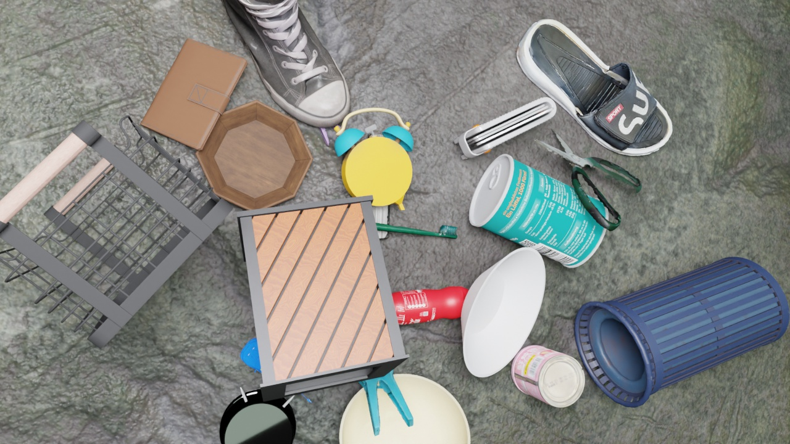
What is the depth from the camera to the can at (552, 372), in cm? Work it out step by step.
Edge pixels: (513, 358), (583, 390)
Real span across the line of sight ~ 10.0 cm
Span in the image = sqrt((583 - 513)**2 + (390 - 358)**2) = 77 px
Focal length ~ 570 px
Distance from the camera = focal length * real span / span in the image = 570 * 10.0 / 77 = 74.0 cm
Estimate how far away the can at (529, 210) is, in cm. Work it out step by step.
Edge pixels: (477, 183), (600, 245)
Real span across the line of sight ~ 17.8 cm
Span in the image = sqrt((600 - 477)**2 + (245 - 183)**2) = 138 px
Distance from the camera = focal length * real span / span in the image = 570 * 17.8 / 138 = 73.5 cm
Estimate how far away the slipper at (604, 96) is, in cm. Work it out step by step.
Edge pixels: (529, 27), (660, 149)
Real span across the line of sight ~ 25.0 cm
Span in the image = sqrt((660 - 529)**2 + (149 - 27)**2) = 179 px
Distance from the camera = focal length * real span / span in the image = 570 * 25.0 / 179 = 79.6 cm
